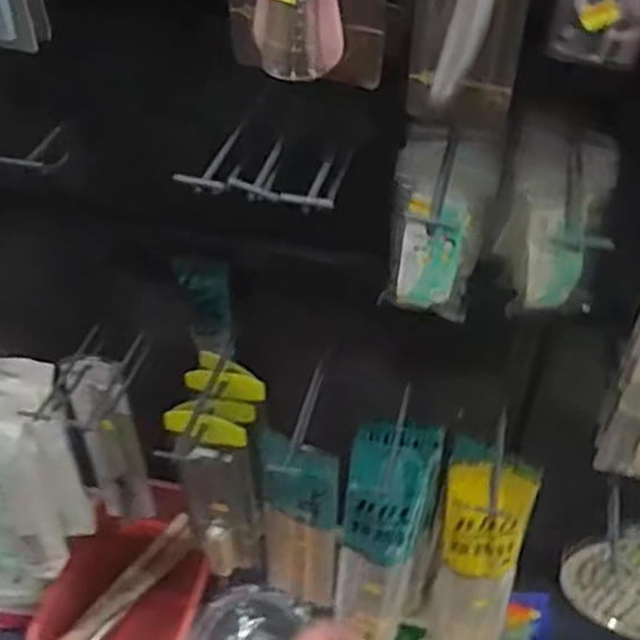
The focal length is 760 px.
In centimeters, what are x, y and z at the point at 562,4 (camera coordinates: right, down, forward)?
(15.1, -19.8, 45.5)

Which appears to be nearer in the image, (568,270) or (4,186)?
(568,270)

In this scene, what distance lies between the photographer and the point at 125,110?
1064 mm

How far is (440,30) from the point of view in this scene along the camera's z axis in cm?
46.9

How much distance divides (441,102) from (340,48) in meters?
0.076

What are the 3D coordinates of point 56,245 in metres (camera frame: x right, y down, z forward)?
(-0.401, -0.119, 1.160)

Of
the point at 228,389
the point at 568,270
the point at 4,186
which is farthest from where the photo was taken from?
the point at 4,186

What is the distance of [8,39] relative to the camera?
1.780ft

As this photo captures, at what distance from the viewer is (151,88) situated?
1.057 meters

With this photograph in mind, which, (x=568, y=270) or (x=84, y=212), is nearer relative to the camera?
(x=568, y=270)

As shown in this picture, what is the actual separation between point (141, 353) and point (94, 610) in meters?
0.603

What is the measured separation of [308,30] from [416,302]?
30.3 cm

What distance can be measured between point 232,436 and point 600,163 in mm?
471

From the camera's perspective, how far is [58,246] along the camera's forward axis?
1.164 metres

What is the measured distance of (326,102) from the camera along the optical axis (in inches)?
25.75

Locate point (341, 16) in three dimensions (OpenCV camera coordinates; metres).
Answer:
(0.014, -0.196, 0.470)

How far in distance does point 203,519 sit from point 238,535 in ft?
0.210

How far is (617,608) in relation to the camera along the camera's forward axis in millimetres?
899

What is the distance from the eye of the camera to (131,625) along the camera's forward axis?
140.0 centimetres

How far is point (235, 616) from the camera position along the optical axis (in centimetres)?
137.0

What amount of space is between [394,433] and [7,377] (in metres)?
0.452

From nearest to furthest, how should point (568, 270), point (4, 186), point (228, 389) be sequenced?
point (568, 270)
point (228, 389)
point (4, 186)
